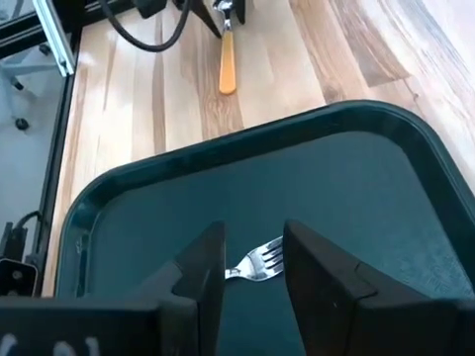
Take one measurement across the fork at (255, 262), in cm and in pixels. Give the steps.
Real size ≈ 2.6 cm
Edges: (250, 251), (264, 280)
Apparent size = √((264 − 250)² + (280 − 251)²) = 32 px
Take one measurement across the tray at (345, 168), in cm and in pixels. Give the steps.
Real size ≈ 34.7 cm
Edges: (76, 198), (474, 199)
Apparent size = √((474 − 76)² + (199 − 198)²) = 398 px
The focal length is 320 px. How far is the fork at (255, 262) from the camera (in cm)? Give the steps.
Distance = focal length × real size ÷ apparent size = 320 × 2.6 ÷ 32 = 26.0 cm
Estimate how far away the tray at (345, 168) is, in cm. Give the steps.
Distance = focal length × real size ÷ apparent size = 320 × 34.7 ÷ 398 = 27.9 cm
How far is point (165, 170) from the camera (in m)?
0.334
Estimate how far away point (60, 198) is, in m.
0.369
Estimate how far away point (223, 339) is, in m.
0.251
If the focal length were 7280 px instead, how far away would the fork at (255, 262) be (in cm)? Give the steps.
Distance = focal length × real size ÷ apparent size = 7280 × 2.6 ÷ 32 = 591.5 cm
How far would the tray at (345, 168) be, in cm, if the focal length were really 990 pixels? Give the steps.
Distance = focal length × real size ÷ apparent size = 990 × 34.7 ÷ 398 = 86.3 cm
